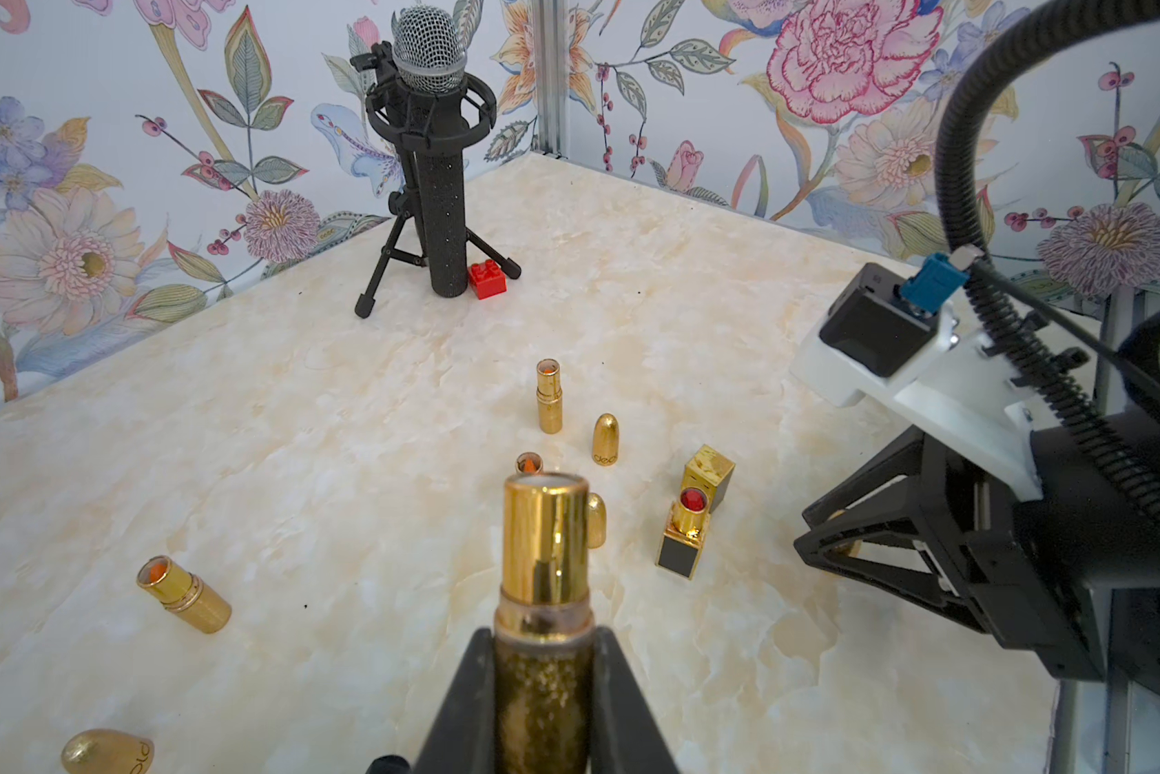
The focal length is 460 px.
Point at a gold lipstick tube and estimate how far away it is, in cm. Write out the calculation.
Pixel: (545, 613)
Edges: (494, 644), (592, 647)
Size in pixels = √((592 - 494)² + (647 - 644)²) = 98 px
Actual size ≈ 1.8 cm
Depth = focal length × actual size / size in pixels = 460 × 1.8 / 98 = 8.4 cm
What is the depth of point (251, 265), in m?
0.559
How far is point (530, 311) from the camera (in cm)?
47.6
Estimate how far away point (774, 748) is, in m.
0.227
